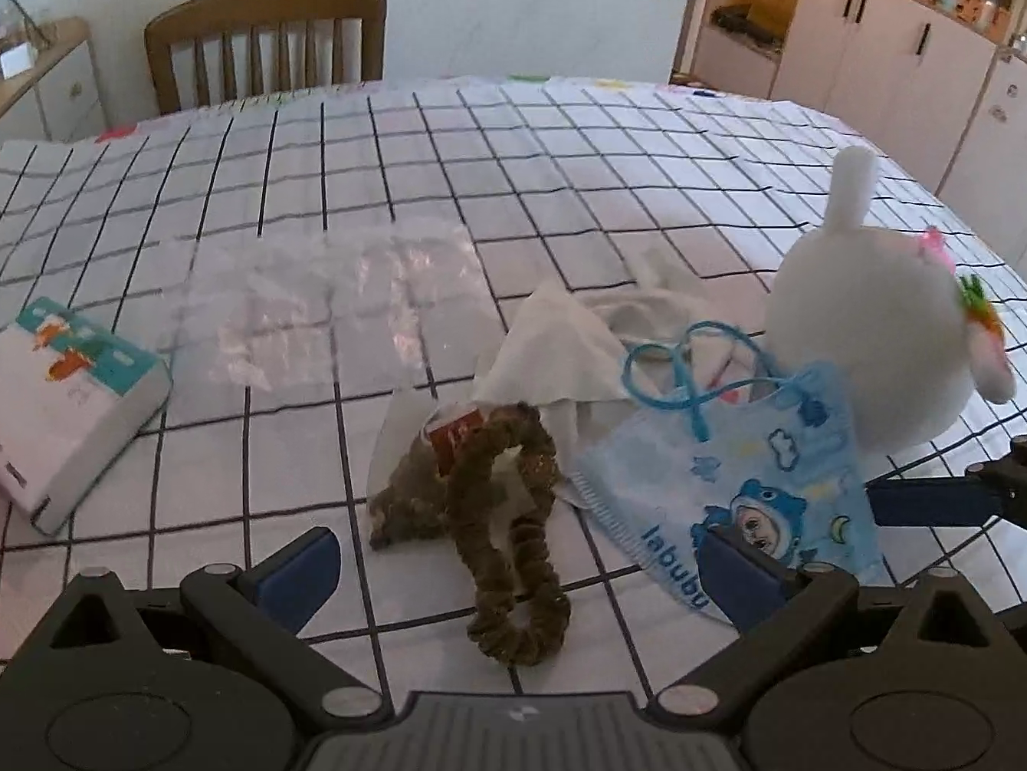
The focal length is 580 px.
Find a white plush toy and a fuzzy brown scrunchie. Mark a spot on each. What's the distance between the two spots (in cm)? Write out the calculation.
White plush toy: at (873, 301), depth ≈ 18.8 cm
Fuzzy brown scrunchie: at (511, 426), depth ≈ 18.3 cm
Gap in the image plane ≈ 14.5 cm
Depth gap = 18.8 - 18.3 = 0.5 cm
Total distance = √(gap in the image plane² + depth gap²) = √(14.5² + 0.5²) = 14.5 cm
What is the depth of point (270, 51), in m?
0.838
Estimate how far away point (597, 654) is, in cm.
16.4
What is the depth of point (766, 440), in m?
0.202
